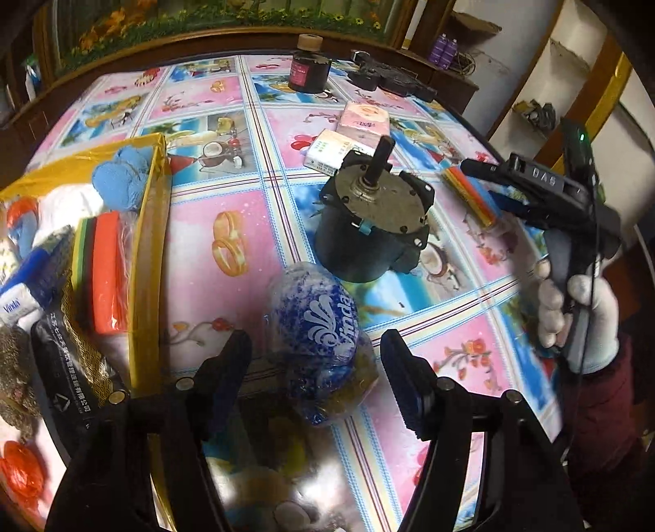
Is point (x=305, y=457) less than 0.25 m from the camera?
Yes
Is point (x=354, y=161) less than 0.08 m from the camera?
No
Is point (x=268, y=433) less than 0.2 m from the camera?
Yes
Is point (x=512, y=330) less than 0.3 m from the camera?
Yes
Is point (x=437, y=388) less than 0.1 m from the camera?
Yes
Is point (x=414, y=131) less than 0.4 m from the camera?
Yes
